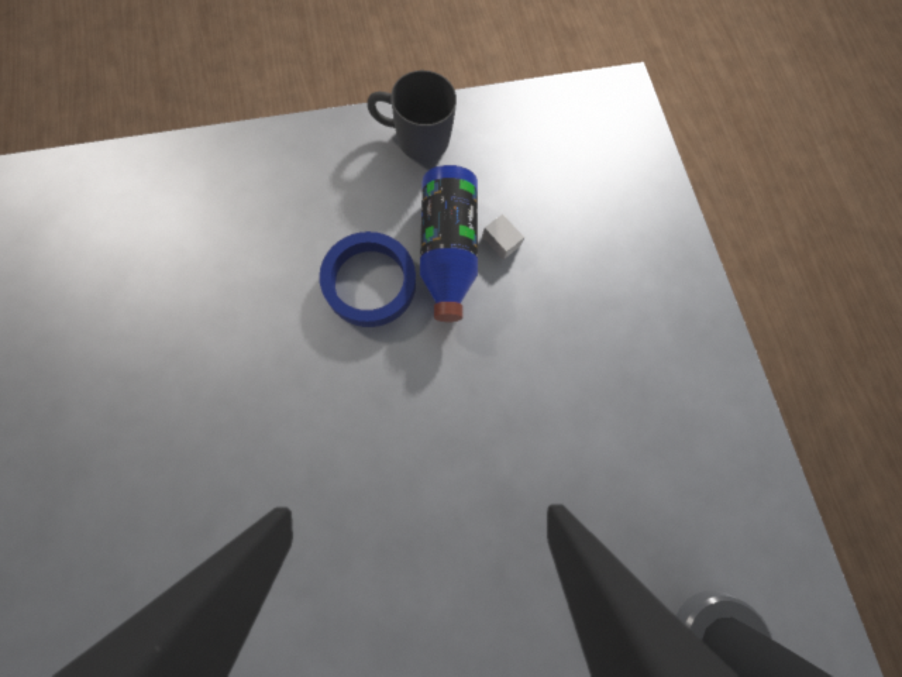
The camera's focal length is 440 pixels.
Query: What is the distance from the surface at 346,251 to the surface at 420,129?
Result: Approx. 15.2 cm.
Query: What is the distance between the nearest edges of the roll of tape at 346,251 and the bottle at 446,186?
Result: Approx. 0.5 cm.
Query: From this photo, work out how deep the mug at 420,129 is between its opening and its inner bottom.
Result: Approx. 6.0 cm.
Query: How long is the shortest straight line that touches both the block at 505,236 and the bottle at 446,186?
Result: Approx. 0.9 cm.
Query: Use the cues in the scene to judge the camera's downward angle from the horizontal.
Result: Approx. 76°.
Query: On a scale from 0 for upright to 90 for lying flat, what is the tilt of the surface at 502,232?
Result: Approx. 89°.
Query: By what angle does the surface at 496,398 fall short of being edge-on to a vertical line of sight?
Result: Approx. 90°.
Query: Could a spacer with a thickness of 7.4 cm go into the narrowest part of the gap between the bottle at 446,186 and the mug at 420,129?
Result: No.
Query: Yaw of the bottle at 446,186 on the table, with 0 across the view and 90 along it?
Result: Approx. 89°.
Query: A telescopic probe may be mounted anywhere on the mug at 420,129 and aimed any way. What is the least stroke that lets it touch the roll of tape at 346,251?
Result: Approx. 11.1 cm.
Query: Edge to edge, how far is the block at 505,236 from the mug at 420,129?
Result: Approx. 10.8 cm.
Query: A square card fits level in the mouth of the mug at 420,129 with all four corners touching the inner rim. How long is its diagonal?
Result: Approx. 6.7 cm.
